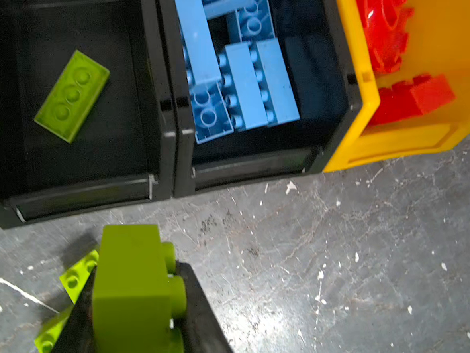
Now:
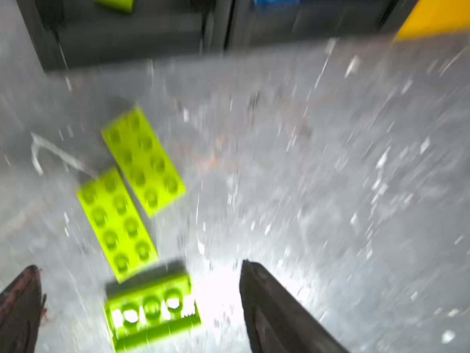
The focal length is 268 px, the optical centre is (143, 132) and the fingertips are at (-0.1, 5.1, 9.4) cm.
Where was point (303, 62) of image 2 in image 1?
[247, 190]
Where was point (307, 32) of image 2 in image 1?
[245, 177]
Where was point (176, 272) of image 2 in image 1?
out of view
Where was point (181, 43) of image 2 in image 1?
[131, 195]
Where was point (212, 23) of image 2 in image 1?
[157, 181]
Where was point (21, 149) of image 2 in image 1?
out of view
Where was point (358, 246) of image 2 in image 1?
out of view
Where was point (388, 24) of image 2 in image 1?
[313, 168]
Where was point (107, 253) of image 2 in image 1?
out of view
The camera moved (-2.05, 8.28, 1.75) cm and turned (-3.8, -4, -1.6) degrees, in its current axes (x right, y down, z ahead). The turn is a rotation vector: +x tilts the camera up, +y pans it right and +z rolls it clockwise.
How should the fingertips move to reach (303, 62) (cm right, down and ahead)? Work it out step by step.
In image 1: (247, 190)
Lens distortion: small, but non-square pixels can throw off triangulation
Depth ≈ 21.5 cm
Right of the camera ≈ 12.9 cm
Down from the camera ≈ -5.2 cm
From the fingertips = (right, down, depth) - fingertips = (12.9, -5.2, 21.5) - (-0.1, 5.1, 9.4) = (13.0, -10.3, 12.1) cm
Between the fingers? no
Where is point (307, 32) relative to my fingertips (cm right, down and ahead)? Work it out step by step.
In image 1: (245, 177)
Lens distortion: small, but non-square pixels can throw off triangulation
Depth ≈ 17.5 cm
Right of the camera ≈ 10.7 cm
Down from the camera ≈ -6.0 cm
From the fingertips = (right, down, depth) - fingertips = (10.7, -6.0, 17.5) - (-0.1, 5.1, 9.4) = (10.8, -11.1, 8.1) cm
Between the fingers? no
